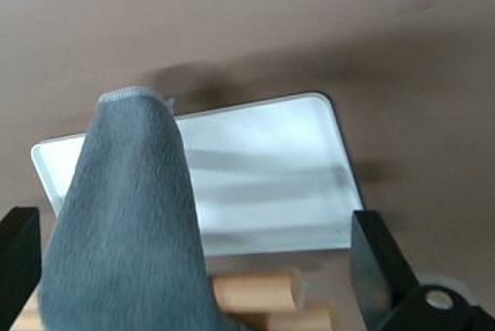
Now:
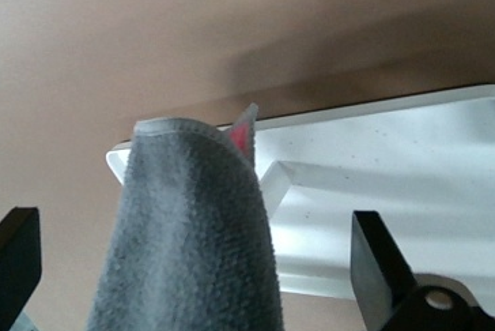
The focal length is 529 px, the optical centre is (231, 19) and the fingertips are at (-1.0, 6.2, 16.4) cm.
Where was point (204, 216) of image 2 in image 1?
[155, 136]
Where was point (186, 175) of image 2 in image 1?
[144, 116]
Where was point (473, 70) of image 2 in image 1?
[303, 84]
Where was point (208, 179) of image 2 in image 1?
[158, 118]
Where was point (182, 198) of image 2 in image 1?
[140, 129]
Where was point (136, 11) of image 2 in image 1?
[91, 34]
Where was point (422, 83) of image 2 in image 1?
[274, 92]
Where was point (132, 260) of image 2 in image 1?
[97, 173]
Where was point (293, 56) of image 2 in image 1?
[199, 73]
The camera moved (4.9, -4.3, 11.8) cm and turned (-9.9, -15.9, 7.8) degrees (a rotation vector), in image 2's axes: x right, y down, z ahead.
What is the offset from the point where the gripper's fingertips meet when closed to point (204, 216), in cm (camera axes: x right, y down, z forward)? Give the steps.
Match in image 1: (155, 136)
Lens distortion: small
Corrected for the turn = (155, 136) rotated by (9.9, 15.9, -7.8) degrees = (313, 42)
Shift in y = 42 − 216 = -174 px
Pixels from centre = 42 − 19 = 23 px
Depth = (focal length × move down − pixels from centre × move ahead) ÷ shift = (529 × (-4.3) − 23 × 11.8) ÷ (-174) = (-2274.7 − 271.4) ÷ (-174) = -2546.1 ÷ (-174) = 14.6 cm
Right of the camera = (x − centre x) × depth ÷ focal length = (204 − 231) × 14.6 ÷ 529 = -0.7 cm
Down from the camera = (y − centre y) × depth ÷ focal length = (216 − 19) × 14.6 ÷ 529 = 5.4 cm
From the fingertips = (right, down, depth) − fingertips = (-0.7, 5.4, 14.6) − (-1.0, 6.2, 16.4) = (0.3, -0.8, -1.8) cm
Between the fingers? yes
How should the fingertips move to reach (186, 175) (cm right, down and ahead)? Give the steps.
Match in image 1: (144, 116)
Lens distortion: small
Corrected for the turn = (144, 116) rotated by (9.9, 15.9, -7.8) degrees = (299, 24)
Shift in y = 24 − 175 = -151 px
Pixels from centre = 24 − 19 = 5 px
Depth = (focal length × move down − pixels from centre × move ahead) ÷ shift = (529 × (-4.3) − 5 × 11.8) ÷ (-151) = (-2274.7 − 59) ÷ (-151) = -2333.7 ÷ (-151) = 15.5 cm
Right of the camera = (x − centre x) × depth ÷ focal length = (186 − 231) × 15.5 ÷ 529 = -1.3 cm
Down from the camera = (y − centre y) × depth ÷ focal length = (175 − 19) × 15.5 ÷ 529 = 4.6 cm
From the fingertips = (right, down, depth) − fingertips = (-1.3, 4.6, 15.5) − (-1.0, 6.2, 16.4) = (-0.3, -1.6, -0.9) cm
Between the fingers? maybe
